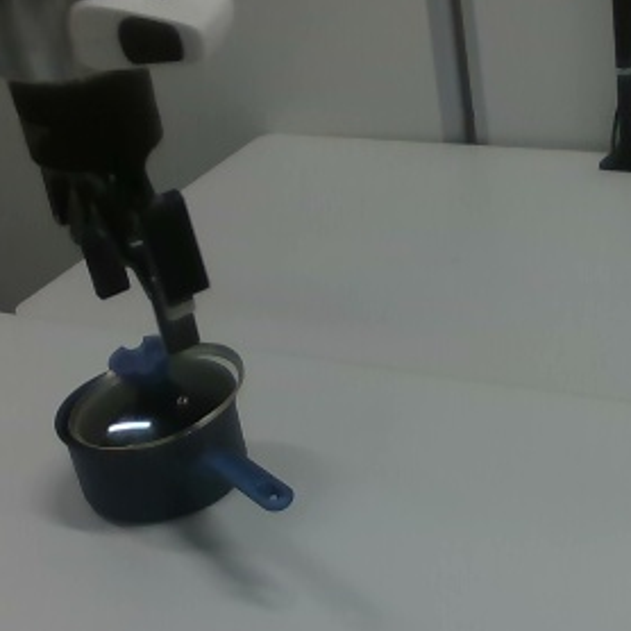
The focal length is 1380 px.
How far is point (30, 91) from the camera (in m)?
0.742
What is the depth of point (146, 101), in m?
0.755
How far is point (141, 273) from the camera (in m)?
0.781
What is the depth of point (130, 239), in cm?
78.9
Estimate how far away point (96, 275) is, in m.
0.865
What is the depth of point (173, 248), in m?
0.757
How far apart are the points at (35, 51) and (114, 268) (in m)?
0.190
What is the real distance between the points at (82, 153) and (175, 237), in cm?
6.6
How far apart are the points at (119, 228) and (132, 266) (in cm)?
2.3
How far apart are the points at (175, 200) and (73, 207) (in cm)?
8.9
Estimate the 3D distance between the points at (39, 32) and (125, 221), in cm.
11.5
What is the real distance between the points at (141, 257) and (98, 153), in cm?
6.4
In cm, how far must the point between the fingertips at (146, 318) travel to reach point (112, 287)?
4.4
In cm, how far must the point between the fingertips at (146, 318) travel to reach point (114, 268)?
4.7
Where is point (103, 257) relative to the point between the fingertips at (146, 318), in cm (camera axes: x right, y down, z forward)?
-3.0, -4.0, 1.3
